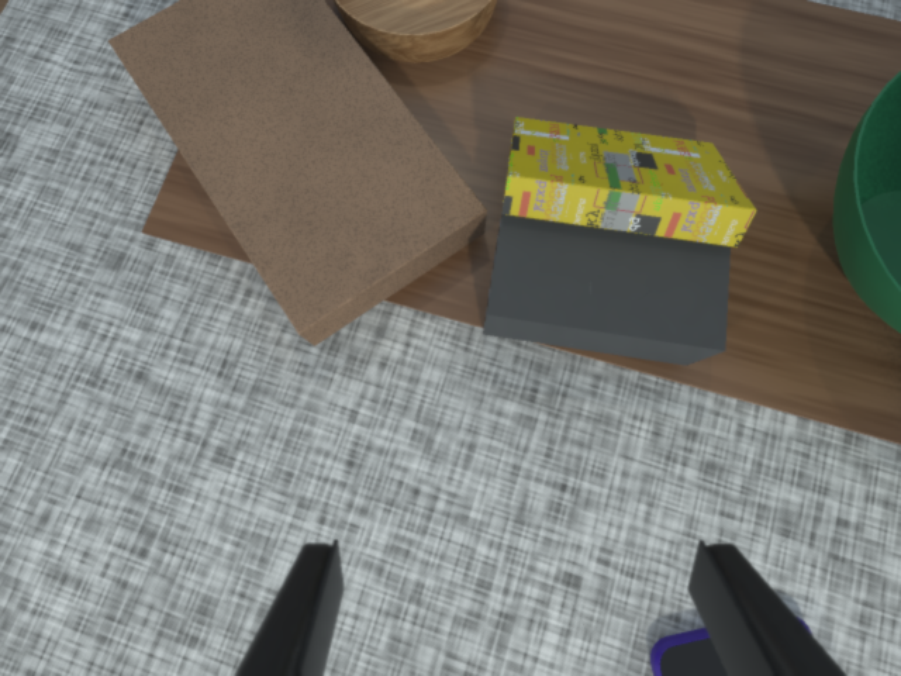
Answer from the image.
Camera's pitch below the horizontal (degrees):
78 deg
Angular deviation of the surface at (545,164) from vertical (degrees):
54 deg
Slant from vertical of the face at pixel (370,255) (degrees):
90 deg
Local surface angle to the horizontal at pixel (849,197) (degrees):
78 deg
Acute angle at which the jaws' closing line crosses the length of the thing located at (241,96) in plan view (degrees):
55 deg
